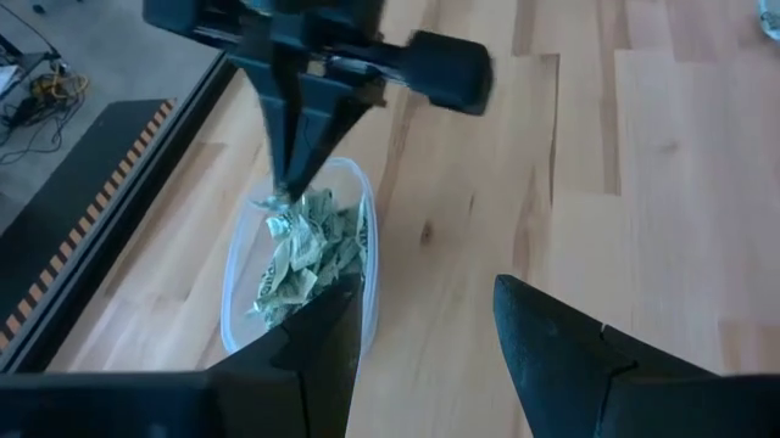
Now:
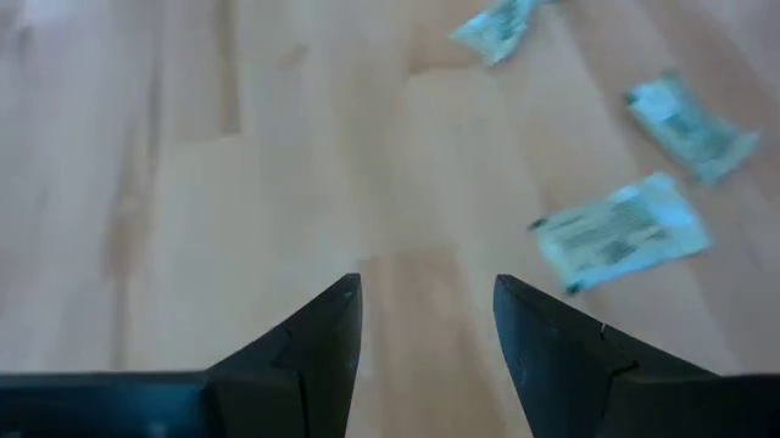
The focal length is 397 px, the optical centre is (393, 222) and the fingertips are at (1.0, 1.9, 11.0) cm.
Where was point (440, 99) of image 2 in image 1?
out of view
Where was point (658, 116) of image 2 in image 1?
out of view
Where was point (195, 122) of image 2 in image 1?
[583, 178]
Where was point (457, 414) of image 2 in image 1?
out of view
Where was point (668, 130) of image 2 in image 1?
out of view
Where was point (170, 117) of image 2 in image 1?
[563, 170]
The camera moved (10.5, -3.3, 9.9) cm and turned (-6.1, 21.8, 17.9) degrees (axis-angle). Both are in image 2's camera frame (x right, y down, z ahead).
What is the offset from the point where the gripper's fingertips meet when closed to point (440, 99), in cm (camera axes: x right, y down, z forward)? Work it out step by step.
Same point in image 1: out of view, so can't triangulate
Depth by eye ≈ 19.7 cm
Right of the camera = (x − centre x) × depth / focal length = (440 − 393) × 19.7 / 397 = 2.3 cm
Down from the camera = (y − centre y) × depth / focal length = (99 − 222) × 19.7 / 397 = -6.1 cm
From the fingertips = (right, down, depth) − fingertips = (2.3, -6.1, 19.7) − (1.0, 1.9, 11.0) = (1.3, -8.0, 8.7) cm
Between the fingers? no
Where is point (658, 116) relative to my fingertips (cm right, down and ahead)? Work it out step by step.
Same point in image 1: out of view, so can't triangulate
Depth by eye ≈ 17.6 cm
Right of the camera ≈ 11.9 cm
Down from the camera ≈ -4.8 cm
From the fingertips = (right, down, depth) − fingertips = (11.9, -4.8, 17.6) − (1.0, 1.9, 11.0) = (10.9, -6.7, 6.6) cm
Between the fingers? no
